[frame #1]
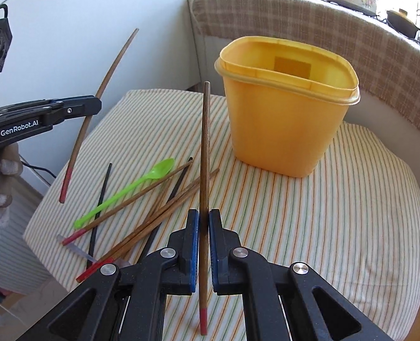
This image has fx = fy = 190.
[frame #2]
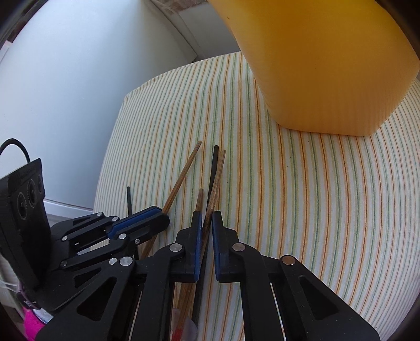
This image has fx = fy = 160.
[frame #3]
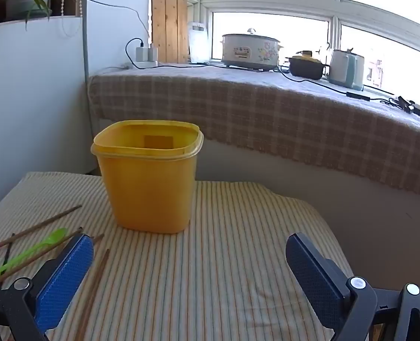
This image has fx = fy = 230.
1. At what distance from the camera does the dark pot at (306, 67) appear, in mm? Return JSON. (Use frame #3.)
{"answer_mm": 794}
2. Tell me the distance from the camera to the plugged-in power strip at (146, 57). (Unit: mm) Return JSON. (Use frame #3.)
{"answer_mm": 698}
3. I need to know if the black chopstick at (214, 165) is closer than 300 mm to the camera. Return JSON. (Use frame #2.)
{"answer": true}
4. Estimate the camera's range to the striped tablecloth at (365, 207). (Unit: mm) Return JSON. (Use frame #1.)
{"answer_mm": 196}
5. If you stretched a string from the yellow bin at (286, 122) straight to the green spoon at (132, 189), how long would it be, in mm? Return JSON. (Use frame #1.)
{"answer_mm": 211}
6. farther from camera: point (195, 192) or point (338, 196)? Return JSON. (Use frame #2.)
{"answer": "point (195, 192)"}
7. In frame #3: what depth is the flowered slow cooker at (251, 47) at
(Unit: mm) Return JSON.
{"answer_mm": 785}
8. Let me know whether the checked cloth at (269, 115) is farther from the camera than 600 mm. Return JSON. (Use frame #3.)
{"answer": false}
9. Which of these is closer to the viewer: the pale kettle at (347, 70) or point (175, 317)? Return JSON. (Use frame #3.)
{"answer": "point (175, 317)"}
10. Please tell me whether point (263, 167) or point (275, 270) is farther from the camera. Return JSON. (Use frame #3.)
{"answer": "point (263, 167)"}
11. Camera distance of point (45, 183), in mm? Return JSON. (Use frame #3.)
{"answer_mm": 402}
